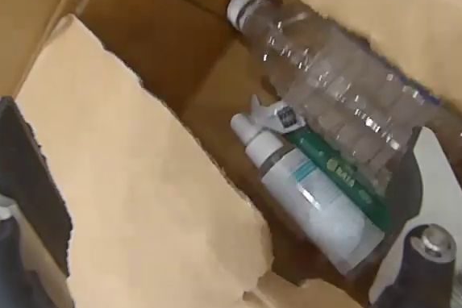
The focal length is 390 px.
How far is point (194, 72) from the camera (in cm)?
31.5
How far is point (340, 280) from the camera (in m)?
0.255
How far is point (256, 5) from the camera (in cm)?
26.7
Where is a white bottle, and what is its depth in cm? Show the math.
Position in the image: (290, 176)
Endpoints: (232, 119), (366, 257)
Size in the image = √((366 - 232)² + (257 - 119)²) = 192 px
Actual size ≈ 12.6 cm
Distance from the camera = focal length · actual size / size in the image = 390 · 12.6 / 192 = 25.6 cm
